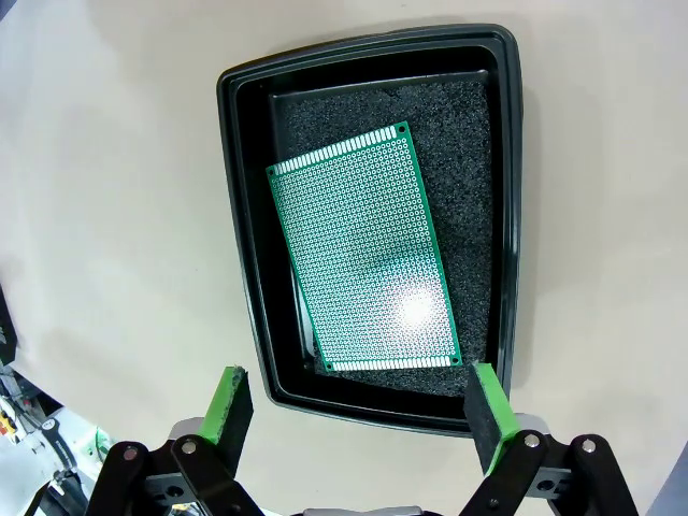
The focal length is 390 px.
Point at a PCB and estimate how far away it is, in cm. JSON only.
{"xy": [362, 249], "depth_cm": 19.1}
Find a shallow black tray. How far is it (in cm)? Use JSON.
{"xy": [238, 195], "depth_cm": 18.8}
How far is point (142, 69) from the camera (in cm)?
22.0
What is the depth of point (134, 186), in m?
0.254
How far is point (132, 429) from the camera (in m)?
0.381
